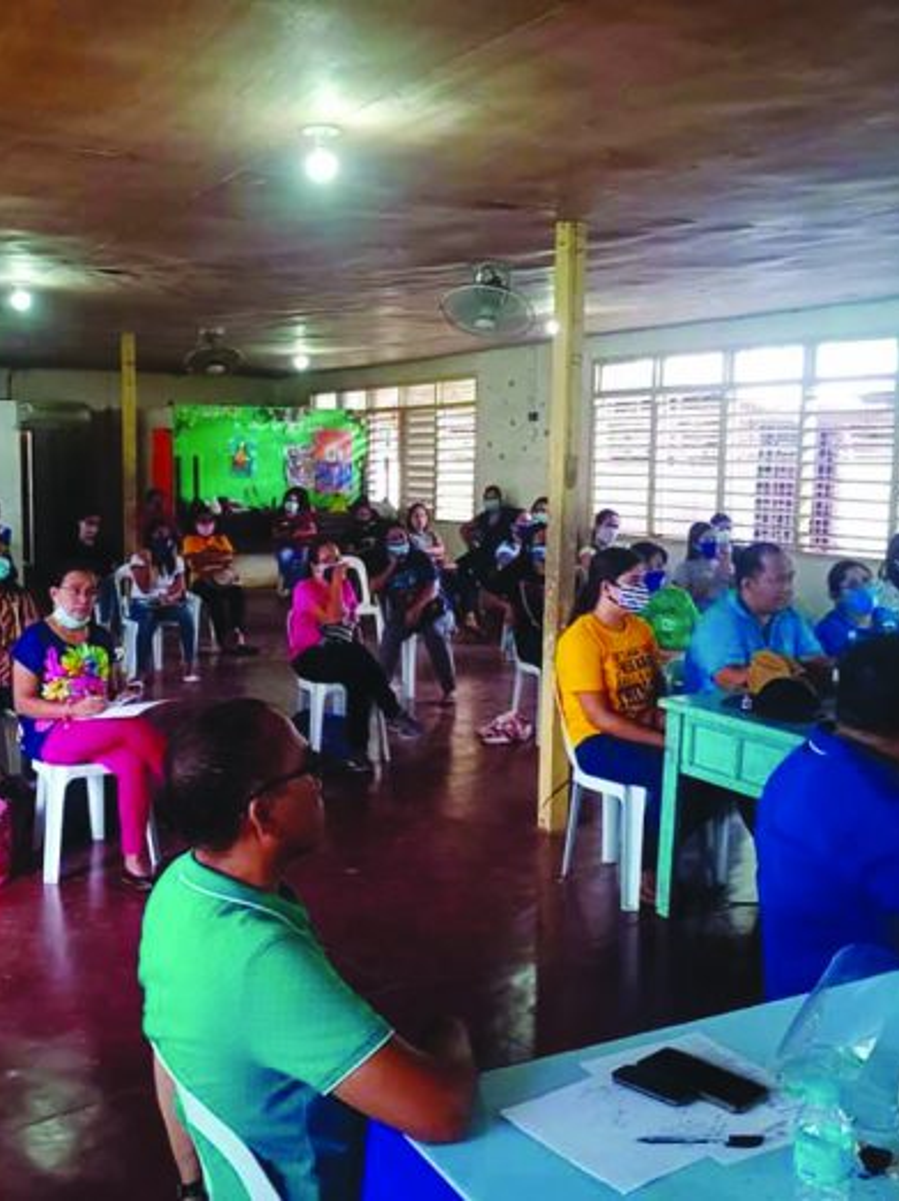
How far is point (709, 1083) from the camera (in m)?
1.527
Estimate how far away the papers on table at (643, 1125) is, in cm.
145.9
